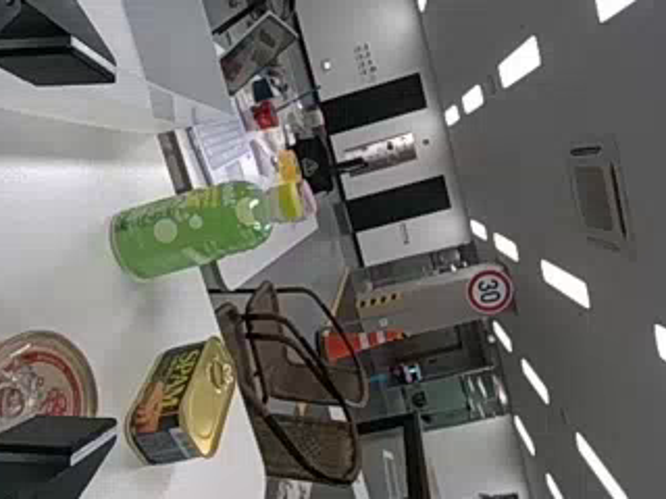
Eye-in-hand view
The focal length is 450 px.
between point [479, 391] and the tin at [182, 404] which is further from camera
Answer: point [479, 391]
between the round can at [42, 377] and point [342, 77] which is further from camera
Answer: point [342, 77]
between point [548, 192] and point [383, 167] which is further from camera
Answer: point [383, 167]
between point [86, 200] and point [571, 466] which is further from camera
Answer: point [571, 466]
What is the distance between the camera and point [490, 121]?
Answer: approximately 555 centimetres
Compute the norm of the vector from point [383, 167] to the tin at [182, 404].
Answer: approximately 793 centimetres
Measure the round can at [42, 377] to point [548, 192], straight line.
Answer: approximately 477 centimetres
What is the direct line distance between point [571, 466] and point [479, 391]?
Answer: approximately 276 centimetres
